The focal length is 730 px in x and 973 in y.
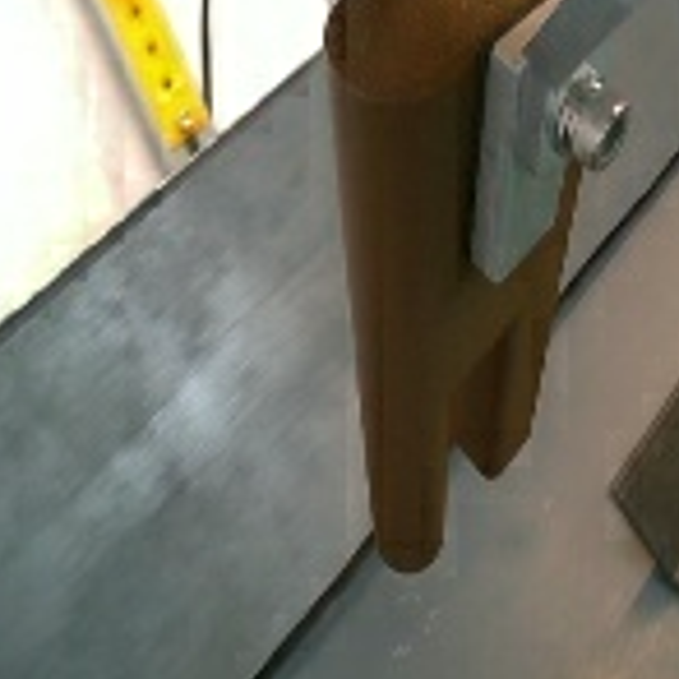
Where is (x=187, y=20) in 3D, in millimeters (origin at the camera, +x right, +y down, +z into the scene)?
(-112, -178, 547)

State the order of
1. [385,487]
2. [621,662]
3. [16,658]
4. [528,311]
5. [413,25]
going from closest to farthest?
[413,25]
[528,311]
[385,487]
[621,662]
[16,658]

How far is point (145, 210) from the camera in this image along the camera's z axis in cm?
45.6

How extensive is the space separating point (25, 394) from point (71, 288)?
0.052m

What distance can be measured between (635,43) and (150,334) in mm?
389

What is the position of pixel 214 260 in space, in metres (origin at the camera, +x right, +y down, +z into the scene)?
(-0.074, -0.036, 0.445)

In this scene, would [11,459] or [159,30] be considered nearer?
[11,459]

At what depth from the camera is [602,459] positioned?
1.259ft

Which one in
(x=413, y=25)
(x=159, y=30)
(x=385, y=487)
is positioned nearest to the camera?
(x=413, y=25)

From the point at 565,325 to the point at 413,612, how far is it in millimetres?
178

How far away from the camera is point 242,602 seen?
39.4 centimetres

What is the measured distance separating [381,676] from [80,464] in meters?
0.182

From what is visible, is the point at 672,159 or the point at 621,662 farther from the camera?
the point at 672,159

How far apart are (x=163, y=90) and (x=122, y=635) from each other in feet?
0.882

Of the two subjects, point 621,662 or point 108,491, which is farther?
point 108,491

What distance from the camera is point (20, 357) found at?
419 millimetres

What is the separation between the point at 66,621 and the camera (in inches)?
15.08

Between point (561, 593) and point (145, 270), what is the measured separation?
271 millimetres

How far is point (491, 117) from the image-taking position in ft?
0.403

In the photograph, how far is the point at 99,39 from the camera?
0.526 meters

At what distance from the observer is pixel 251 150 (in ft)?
1.535

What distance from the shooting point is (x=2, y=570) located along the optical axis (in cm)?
38.7

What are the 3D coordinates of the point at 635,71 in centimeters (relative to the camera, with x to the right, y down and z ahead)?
(22.4, -15.3, 52.7)
